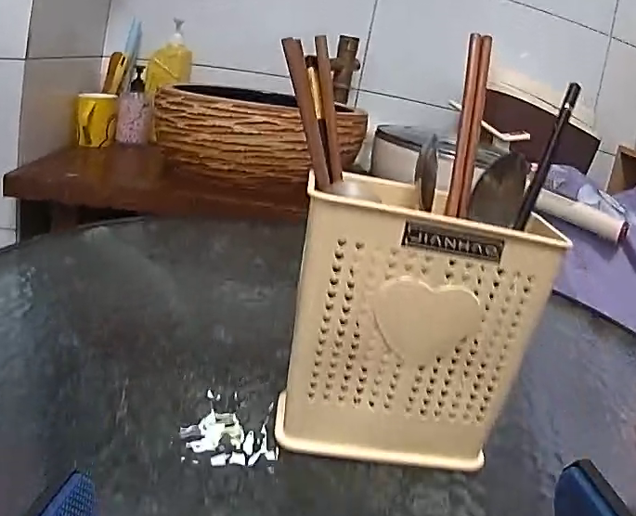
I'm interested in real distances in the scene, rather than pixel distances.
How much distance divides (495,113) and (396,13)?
0.346 meters

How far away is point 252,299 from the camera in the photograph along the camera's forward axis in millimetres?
534

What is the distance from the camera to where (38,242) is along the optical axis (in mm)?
571

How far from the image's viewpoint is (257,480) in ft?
0.986

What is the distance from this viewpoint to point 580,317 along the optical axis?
0.650 meters

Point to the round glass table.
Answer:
(162, 350)

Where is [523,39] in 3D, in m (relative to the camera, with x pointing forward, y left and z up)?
(1.236, -0.486, 0.532)

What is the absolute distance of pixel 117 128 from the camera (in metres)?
1.116

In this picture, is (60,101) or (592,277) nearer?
(592,277)

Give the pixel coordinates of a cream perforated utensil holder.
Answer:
(418, 331)

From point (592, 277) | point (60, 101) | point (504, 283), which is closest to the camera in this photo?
point (504, 283)

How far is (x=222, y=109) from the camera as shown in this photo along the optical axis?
844 millimetres

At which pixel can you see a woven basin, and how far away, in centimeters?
(259, 132), 85.8 centimeters

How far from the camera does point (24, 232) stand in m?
0.923

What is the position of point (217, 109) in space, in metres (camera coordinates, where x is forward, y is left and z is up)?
(0.847, 0.153, 0.230)

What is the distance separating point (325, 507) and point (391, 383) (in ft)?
0.257

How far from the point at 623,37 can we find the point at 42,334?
144.1 cm

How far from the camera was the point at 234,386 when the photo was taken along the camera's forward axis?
1.268 ft

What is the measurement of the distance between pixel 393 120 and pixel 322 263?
3.506ft

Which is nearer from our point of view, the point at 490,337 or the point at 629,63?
the point at 490,337
